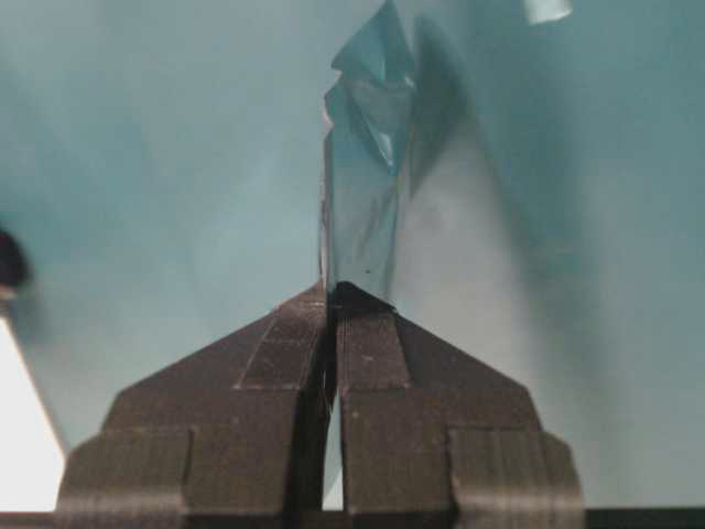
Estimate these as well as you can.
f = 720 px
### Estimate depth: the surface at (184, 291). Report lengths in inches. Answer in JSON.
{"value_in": 14.1}

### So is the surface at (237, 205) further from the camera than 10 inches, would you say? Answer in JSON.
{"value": true}

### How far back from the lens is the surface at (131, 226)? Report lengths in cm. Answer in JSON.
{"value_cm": 35.3}

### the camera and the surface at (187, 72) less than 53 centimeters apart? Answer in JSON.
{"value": true}

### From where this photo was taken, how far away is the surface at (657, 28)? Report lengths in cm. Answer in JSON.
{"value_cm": 26.5}

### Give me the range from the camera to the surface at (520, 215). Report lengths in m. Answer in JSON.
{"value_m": 0.302}

